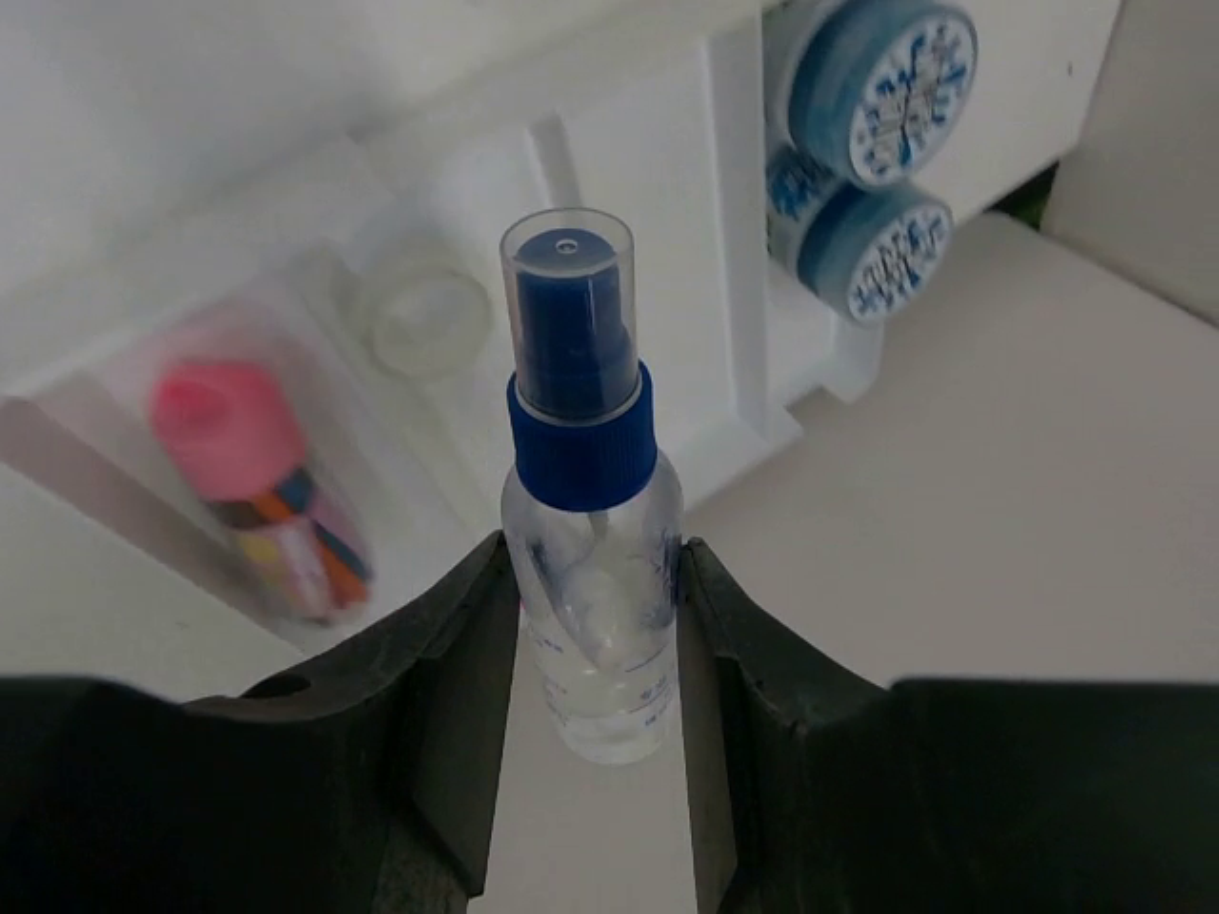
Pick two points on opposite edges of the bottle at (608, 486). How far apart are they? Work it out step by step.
Real size ≈ 3.0 cm
Edges: (505, 486), (679, 486)
Size in the image = 679 - 505 = 174 px
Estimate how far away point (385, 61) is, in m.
0.233
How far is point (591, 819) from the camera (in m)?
0.385
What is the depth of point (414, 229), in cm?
27.2
